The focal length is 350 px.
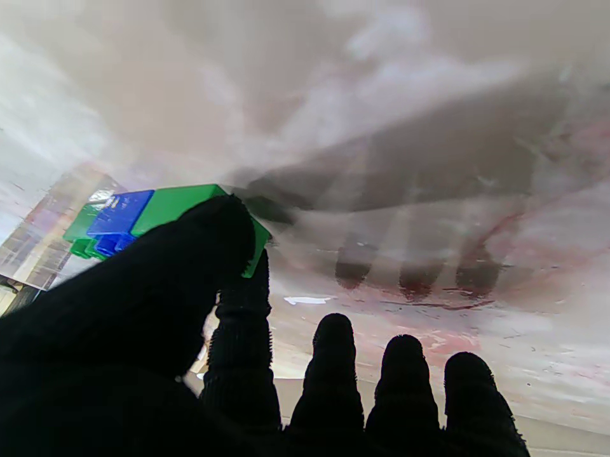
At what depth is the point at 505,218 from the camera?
0.287ft

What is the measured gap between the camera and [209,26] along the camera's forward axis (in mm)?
64

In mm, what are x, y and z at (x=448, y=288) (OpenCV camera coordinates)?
(56, 23, 134)

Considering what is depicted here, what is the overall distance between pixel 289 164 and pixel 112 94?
1.88 inches

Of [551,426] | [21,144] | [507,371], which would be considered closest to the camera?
[21,144]

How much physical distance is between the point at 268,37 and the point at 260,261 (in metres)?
0.086

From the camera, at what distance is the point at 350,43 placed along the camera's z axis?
0.194 ft

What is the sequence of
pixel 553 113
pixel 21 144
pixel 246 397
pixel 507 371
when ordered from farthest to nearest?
1. pixel 507 371
2. pixel 21 144
3. pixel 246 397
4. pixel 553 113

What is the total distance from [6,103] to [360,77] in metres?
0.110

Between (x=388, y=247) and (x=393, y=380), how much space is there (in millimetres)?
52

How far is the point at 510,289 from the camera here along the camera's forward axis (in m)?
0.121

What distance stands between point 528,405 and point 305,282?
0.908 ft

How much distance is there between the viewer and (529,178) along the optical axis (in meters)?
0.074

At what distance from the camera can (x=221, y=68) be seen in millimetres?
72

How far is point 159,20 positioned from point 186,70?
11 millimetres

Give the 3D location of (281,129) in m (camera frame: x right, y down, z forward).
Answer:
(-0.006, -0.023, 0.082)

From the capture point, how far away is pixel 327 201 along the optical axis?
0.104 m

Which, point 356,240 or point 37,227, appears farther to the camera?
point 37,227

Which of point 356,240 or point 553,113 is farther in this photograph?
point 356,240

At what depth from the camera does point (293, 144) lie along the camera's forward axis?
0.281ft

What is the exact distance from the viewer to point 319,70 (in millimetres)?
65

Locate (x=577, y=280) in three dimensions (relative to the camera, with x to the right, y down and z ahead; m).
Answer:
(0.083, 0.016, 0.103)

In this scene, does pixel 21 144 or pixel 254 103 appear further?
pixel 21 144
